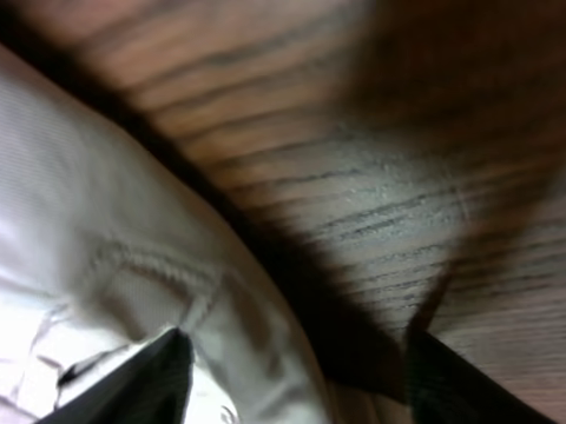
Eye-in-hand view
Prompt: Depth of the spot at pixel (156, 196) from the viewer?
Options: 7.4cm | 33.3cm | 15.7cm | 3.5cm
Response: 7.4cm

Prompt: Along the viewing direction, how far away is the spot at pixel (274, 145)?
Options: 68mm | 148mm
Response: 68mm

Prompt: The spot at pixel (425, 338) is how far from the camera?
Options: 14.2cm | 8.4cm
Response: 8.4cm

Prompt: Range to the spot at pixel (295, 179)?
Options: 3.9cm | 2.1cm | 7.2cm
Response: 7.2cm

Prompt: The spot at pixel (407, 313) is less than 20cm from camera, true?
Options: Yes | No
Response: Yes

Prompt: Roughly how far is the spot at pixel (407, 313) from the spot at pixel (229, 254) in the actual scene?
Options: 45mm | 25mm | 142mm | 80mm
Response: 45mm

